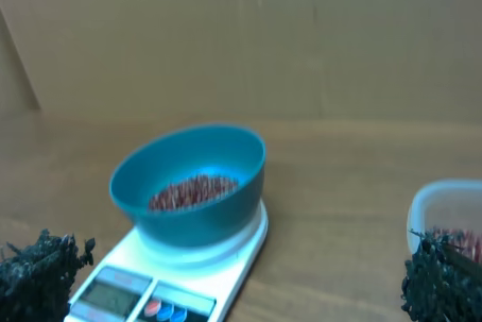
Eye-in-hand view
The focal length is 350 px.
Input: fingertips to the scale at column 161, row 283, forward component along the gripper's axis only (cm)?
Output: about 16.9 centimeters
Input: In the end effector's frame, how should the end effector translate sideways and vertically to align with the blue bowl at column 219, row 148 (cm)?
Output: 3.8 centimeters to the left, 13.5 centimeters down
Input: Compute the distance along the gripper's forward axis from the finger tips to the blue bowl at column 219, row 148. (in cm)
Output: about 32.0 centimeters
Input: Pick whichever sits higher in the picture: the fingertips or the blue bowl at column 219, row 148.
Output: the blue bowl at column 219, row 148
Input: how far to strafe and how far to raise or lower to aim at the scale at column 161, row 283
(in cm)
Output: 8.4 centimeters to the left, 20.3 centimeters down
